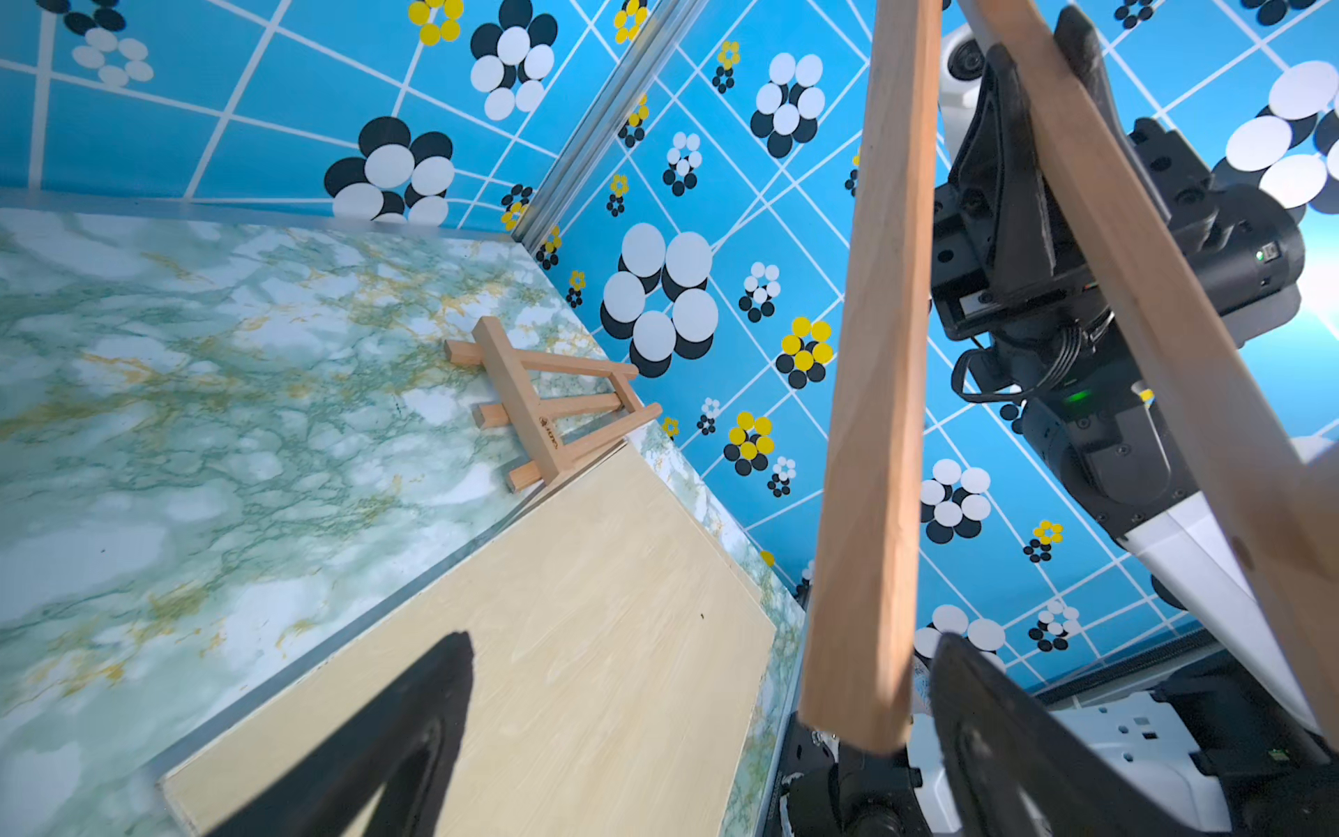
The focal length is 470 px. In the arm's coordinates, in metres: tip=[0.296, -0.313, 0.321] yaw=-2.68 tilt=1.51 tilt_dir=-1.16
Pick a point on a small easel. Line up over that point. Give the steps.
Small easel: at (527, 411)
Where the gripper would land: below the image
Offset right in the image ≈ -0.011 m
Offset up in the image ≈ 0.358 m
Image right, in the arm's axes = (cos(yaw), sin(yaw)) = (cos(-2.68), sin(-2.68)) = (-0.895, -0.445)
Image up, in the arm's axes = (-sin(yaw), cos(yaw)) = (0.445, -0.895)
Move = offset right × image right + offset up × image up = -0.011 × (-0.895, -0.445) + 0.358 × (0.445, -0.895) = (0.169, -0.316) m
New position = tip + move = (0.296, -0.313) + (0.169, -0.316) = (0.465, -0.629) m
Distance to move = √(0.169² + (-0.316)²) = 0.358 m
Lined up before moving (within 0.02 m)? 0.358 ≥ 0.02, so no
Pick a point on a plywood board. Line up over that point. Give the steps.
Plywood board: at (621, 632)
Where the gripper would land: below the image
Offset right in the image ≈ 0.169 m
Offset up in the image ≈ 0.224 m
Image right, in the arm's axes = (cos(yaw), sin(yaw)) = (cos(-2.68), sin(-2.68)) = (-0.895, -0.445)
Image up, in the arm's axes = (-sin(yaw), cos(yaw)) = (0.445, -0.895)
Move = offset right × image right + offset up × image up = 0.169 × (-0.895, -0.445) + 0.224 × (0.445, -0.895) = (-0.052, -0.276) m
New position = tip + move = (0.296, -0.313) + (-0.052, -0.276) = (0.244, -0.589) m
Distance to move = √((-0.052)² + (-0.276)²) = 0.281 m
Lined up before moving (within 0.02 m)? 0.281 ≥ 0.02, so no
